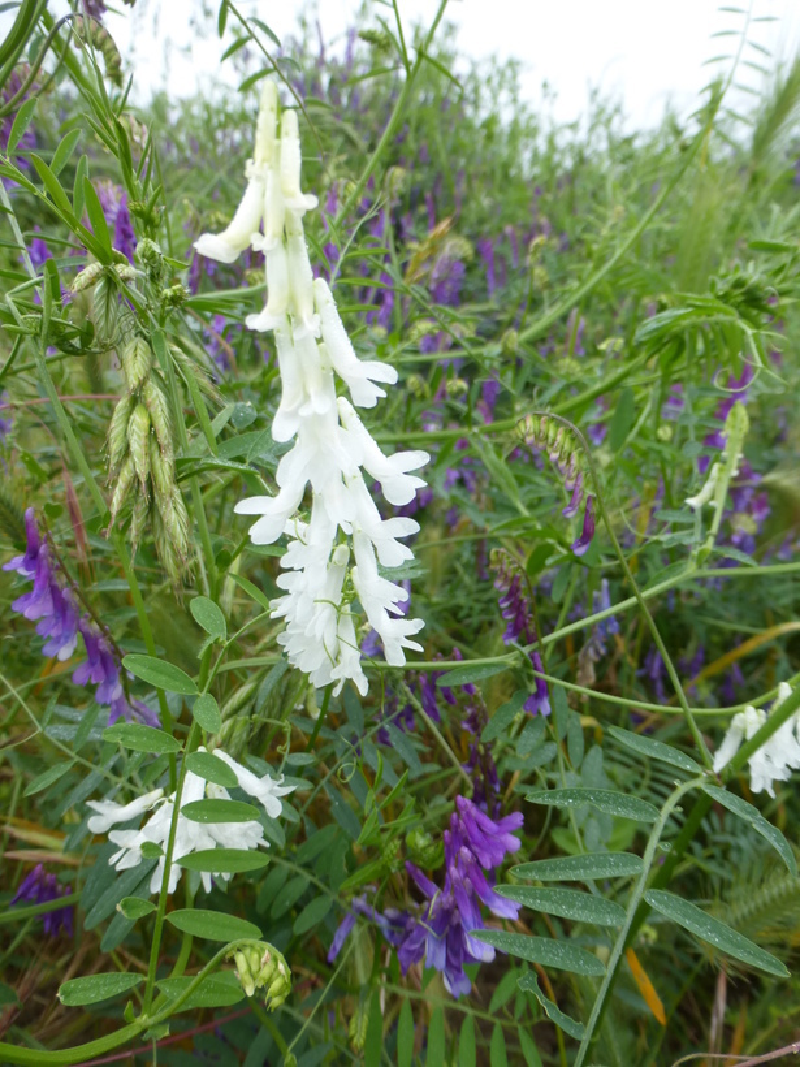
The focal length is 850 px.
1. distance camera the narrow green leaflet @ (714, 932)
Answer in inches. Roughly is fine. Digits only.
5
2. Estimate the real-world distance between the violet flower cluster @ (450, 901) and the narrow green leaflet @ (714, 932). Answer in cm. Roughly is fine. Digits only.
5
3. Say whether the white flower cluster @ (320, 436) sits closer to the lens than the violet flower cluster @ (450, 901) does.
yes
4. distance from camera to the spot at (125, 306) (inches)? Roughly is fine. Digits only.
5
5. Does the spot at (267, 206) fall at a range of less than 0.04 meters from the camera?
no
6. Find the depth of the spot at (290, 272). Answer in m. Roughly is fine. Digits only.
0.10
